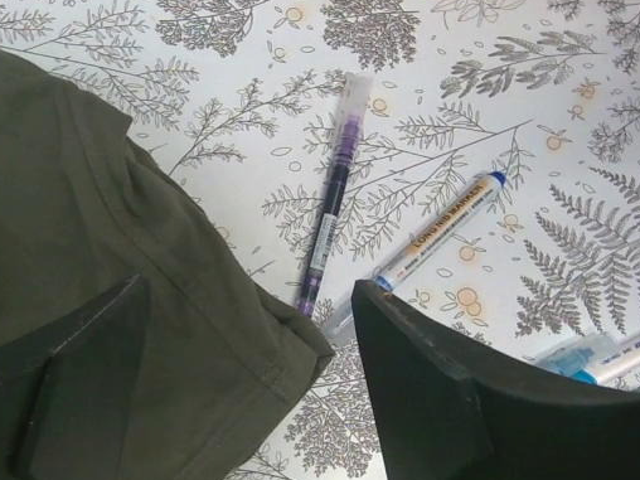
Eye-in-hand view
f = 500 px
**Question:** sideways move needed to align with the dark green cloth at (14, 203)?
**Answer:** Left: 4.3 inches

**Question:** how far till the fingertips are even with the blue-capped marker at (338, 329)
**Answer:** 1.7 inches

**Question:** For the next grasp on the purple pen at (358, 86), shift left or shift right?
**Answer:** Right

